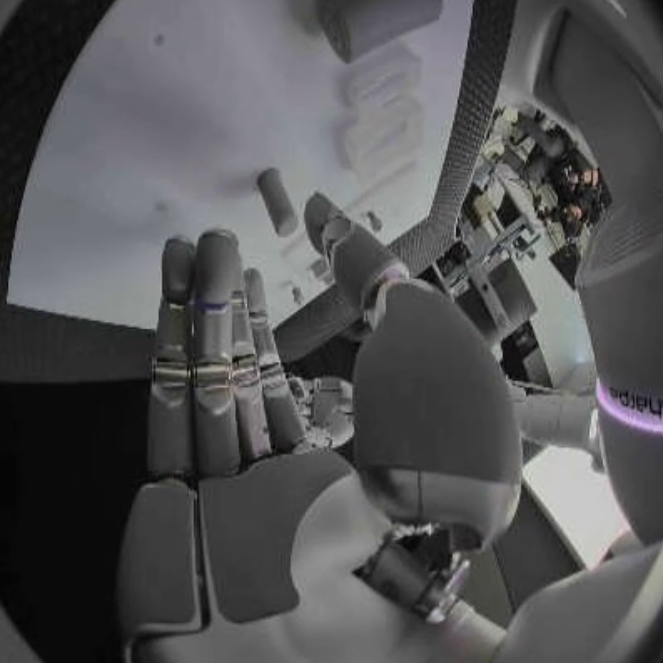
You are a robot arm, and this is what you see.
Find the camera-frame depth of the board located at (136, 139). 6.9 centimetres.
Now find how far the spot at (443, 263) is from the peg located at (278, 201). 167.5 centimetres.
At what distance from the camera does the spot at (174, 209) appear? 11.8 centimetres.
